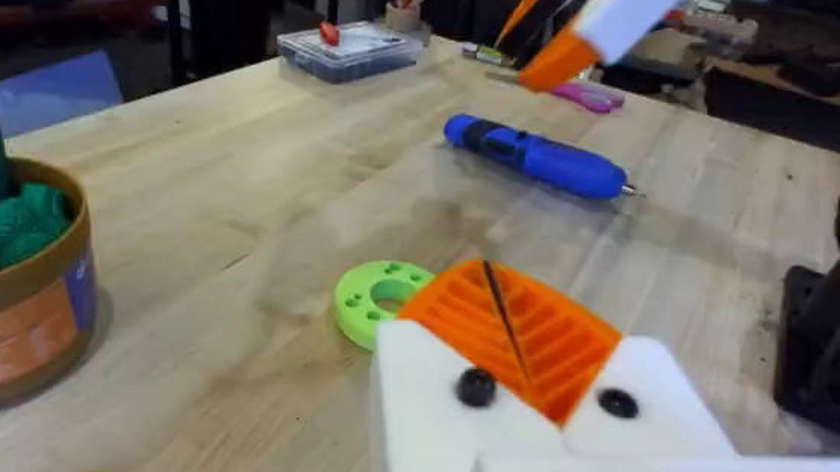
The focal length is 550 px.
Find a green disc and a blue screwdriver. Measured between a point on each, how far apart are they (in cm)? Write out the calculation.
Green disc: pixel (383, 282), depth: about 41.9 cm
Blue screwdriver: pixel (553, 162), depth: about 58.0 cm
Offset across the image: about 22.2 cm
Depth offset = 58.0 - 41.9 = 16.1 cm
Total distance = sqrt(offset across the image^2 + depth offset^2) = sqrt(22.2^2 + 16.1^2) = 27.4 cm
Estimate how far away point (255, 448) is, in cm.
31.7
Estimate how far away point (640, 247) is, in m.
0.531
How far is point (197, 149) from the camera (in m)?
0.595
